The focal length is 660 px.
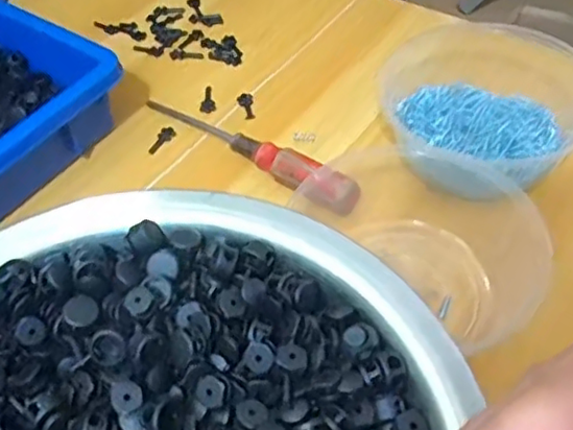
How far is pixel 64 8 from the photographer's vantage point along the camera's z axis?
693 mm

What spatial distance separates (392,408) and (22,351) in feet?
0.554

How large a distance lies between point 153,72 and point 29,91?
0.351 feet

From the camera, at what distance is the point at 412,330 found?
11.36 inches

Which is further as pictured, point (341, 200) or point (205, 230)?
point (341, 200)

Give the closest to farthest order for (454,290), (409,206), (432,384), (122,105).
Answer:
1. (432,384)
2. (454,290)
3. (409,206)
4. (122,105)

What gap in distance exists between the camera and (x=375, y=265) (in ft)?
1.025

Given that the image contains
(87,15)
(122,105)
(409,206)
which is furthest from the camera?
(87,15)

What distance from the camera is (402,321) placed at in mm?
293

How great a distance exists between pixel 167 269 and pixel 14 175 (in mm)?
201

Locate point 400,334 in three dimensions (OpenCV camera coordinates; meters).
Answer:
(0.050, 0.052, 0.291)

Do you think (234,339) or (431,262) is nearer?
(234,339)

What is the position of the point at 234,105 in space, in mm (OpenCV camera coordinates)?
(-42, -89, 534)

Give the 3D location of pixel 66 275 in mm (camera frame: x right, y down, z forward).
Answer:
(-106, 29, 313)

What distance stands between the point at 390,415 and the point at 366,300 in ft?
0.175

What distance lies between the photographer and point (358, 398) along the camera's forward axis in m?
0.280

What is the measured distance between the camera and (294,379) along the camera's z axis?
0.279 meters

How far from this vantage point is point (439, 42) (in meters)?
0.571

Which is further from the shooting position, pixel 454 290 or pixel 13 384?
pixel 454 290

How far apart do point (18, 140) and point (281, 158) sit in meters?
0.187

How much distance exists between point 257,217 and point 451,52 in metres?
0.315

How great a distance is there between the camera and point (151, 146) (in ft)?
1.679

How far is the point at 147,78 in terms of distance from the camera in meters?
0.564
